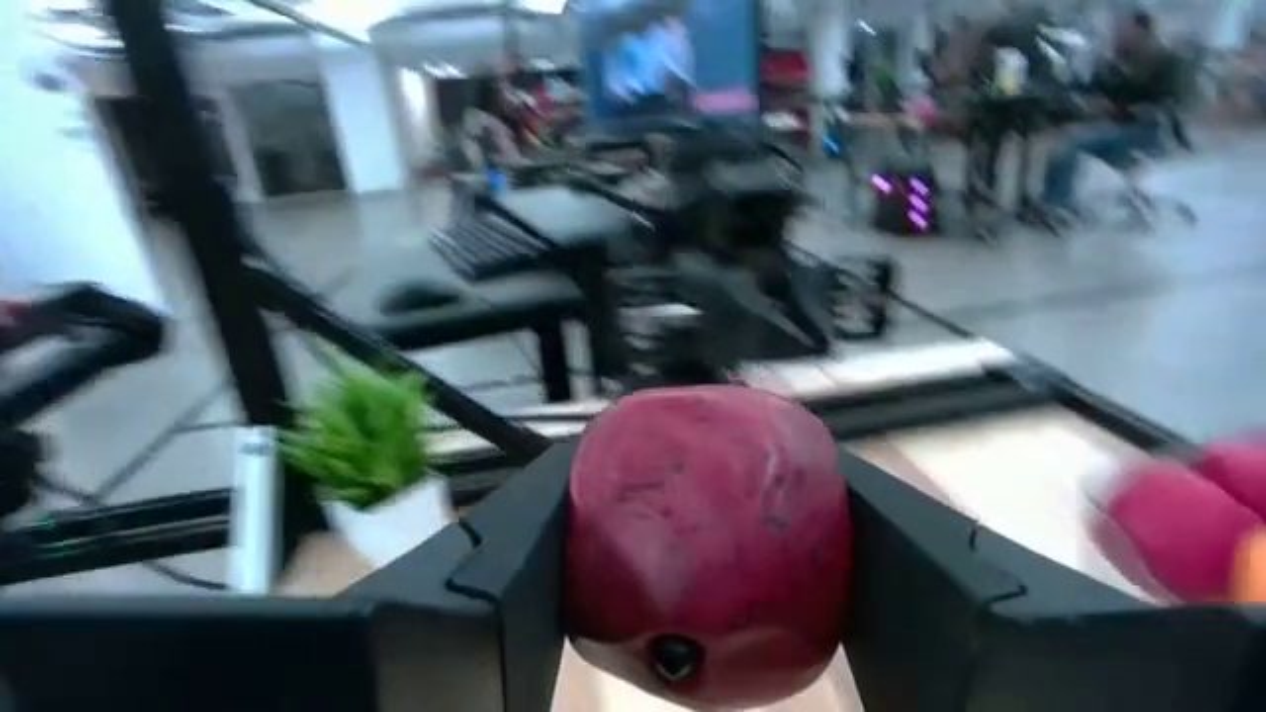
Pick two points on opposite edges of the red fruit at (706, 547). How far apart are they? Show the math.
Real size ≈ 3.7 cm
Edges: (566, 547), (849, 547)
Size in the image = 849 − 566 = 283 px
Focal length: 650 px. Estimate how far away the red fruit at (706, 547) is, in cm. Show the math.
Depth = focal length × real size / size in the image = 650 × 3.7 / 283 = 8.5 cm
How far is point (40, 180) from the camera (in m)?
3.435
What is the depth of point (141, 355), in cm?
72.1
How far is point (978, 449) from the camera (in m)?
0.572
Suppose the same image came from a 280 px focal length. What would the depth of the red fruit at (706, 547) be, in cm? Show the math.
Depth = focal length × real size / size in the image = 280 × 3.7 / 283 = 3.7 cm
